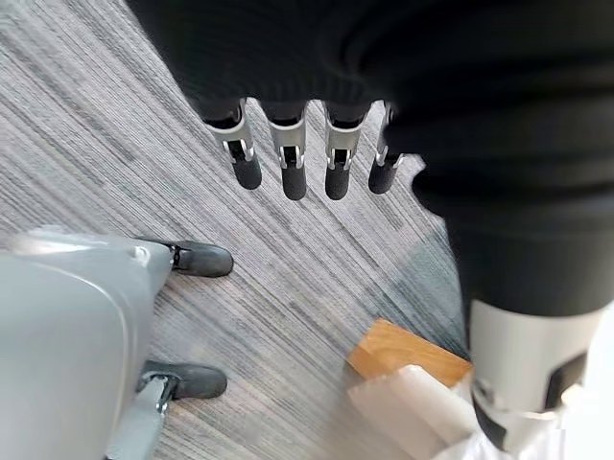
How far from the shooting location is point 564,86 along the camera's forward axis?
0.043 metres

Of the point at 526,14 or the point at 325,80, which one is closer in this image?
the point at 526,14

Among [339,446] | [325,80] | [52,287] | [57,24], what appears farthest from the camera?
[339,446]

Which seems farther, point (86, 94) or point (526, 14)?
point (86, 94)

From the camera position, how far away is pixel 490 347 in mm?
76

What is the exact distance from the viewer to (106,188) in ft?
1.662

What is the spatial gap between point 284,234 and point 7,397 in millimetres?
516

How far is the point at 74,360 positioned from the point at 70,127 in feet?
1.664

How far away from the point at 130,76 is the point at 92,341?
0.521 m

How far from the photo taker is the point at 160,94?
521 millimetres

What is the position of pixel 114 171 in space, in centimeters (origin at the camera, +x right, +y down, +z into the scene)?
(-33.6, -12.9, 50.9)

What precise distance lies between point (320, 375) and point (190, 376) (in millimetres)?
273

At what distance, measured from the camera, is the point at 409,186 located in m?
0.687

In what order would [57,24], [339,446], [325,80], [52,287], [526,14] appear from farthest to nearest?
[339,446] → [57,24] → [52,287] → [325,80] → [526,14]

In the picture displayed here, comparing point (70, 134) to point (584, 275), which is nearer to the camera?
point (584, 275)

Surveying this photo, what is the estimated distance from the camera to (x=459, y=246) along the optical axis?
0.227ft

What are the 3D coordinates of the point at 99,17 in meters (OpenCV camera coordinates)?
(-0.349, -0.374, 0.485)

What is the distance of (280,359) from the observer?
63.3 centimetres

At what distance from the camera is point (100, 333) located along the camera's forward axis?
16.5 centimetres

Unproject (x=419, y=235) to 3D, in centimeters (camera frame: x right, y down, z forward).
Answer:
(25.1, -2.8, 71.2)

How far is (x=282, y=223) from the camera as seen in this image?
61.0 centimetres

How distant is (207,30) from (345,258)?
61.0 centimetres

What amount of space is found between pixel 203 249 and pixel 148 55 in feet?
1.123
